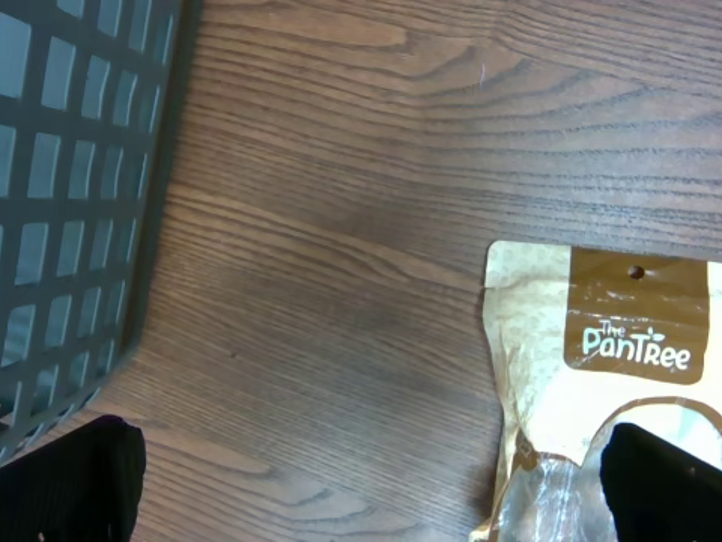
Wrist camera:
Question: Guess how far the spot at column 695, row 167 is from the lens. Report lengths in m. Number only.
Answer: 0.253

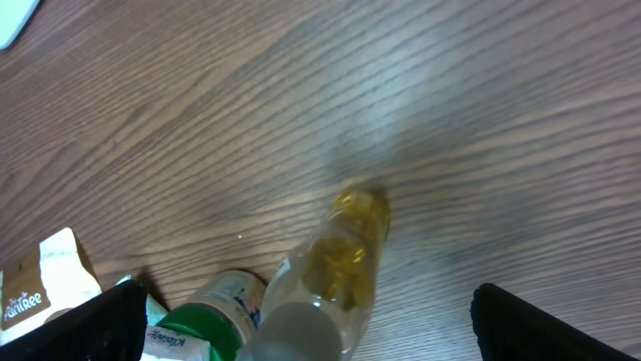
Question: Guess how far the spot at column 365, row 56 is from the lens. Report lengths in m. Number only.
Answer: 0.227

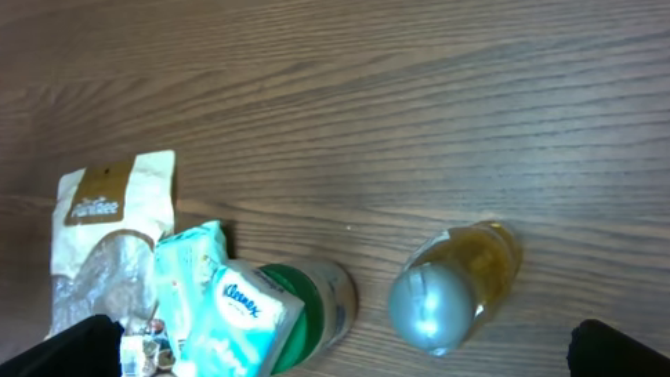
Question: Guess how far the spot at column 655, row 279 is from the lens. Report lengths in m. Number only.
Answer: 0.262

